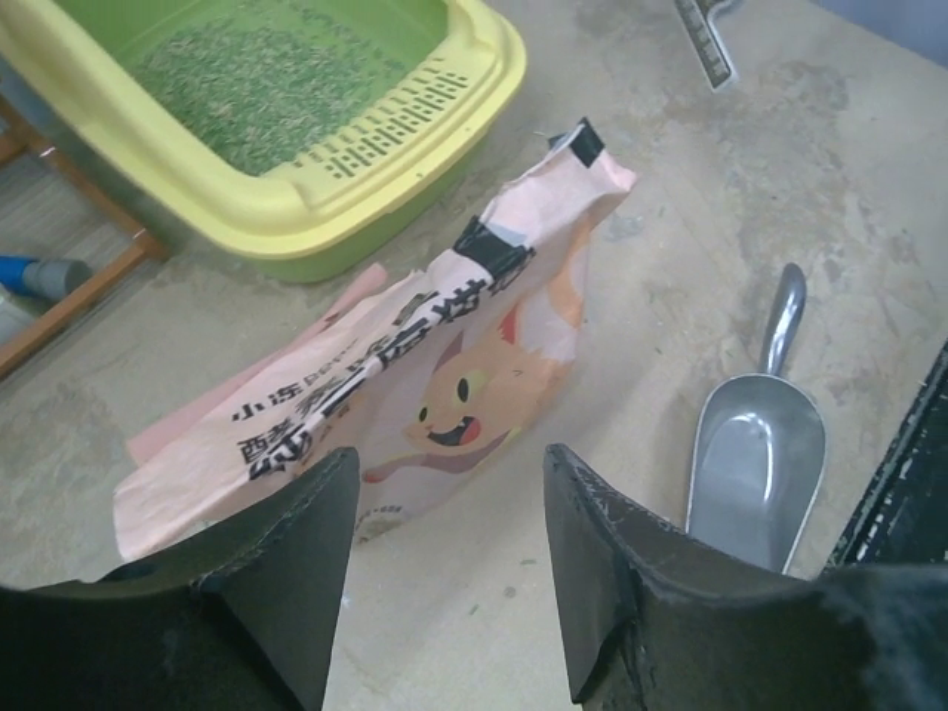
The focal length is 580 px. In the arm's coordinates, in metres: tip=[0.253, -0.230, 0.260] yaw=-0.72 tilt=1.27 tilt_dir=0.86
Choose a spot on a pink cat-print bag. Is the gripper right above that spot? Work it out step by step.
Pink cat-print bag: at (439, 366)
Going straight down, the gripper lands at: (467, 560)
Offset right in the picture ≈ -0.012 m
Offset up in the picture ≈ 0.073 m
Picture right, in the arm's axes = (cos(yaw), sin(yaw)) = (cos(-0.72), sin(-0.72)) = (0.752, -0.659)
Picture up, in the arm's axes = (-sin(yaw), cos(yaw)) = (0.659, 0.752)
Move = offset right · picture right + offset up · picture up = -0.012 · (0.752, -0.659) + 0.073 · (0.659, 0.752) = (0.039, 0.063) m
New position = tip + move = (0.253, -0.230) + (0.039, 0.063) = (0.292, -0.167) m
Distance to move = √(0.039² + 0.063²) = 0.074 m
Lined up (within 0.02 m)? 0.074 ≥ 0.02, so no
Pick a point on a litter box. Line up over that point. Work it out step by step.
Litter box: at (301, 184)
Going straight down, the gripper lands at: (467, 560)
Offset right in the picture ≈ -0.103 m
Offset up in the picture ≈ 0.209 m
Picture right, in the arm's axes = (cos(yaw), sin(yaw)) = (cos(-0.72), sin(-0.72)) = (0.752, -0.659)
Picture up, in the arm's axes = (-sin(yaw), cos(yaw)) = (0.659, 0.752)
Move = offset right · picture right + offset up · picture up = -0.103 · (0.752, -0.659) + 0.209 · (0.659, 0.752) = (0.060, 0.225) m
New position = tip + move = (0.253, -0.230) + (0.060, 0.225) = (0.313, -0.005) m
Distance to move = √(0.060² + 0.225²) = 0.233 m
Already lined up (within 0.02 m)? 0.233 ≥ 0.02, so no
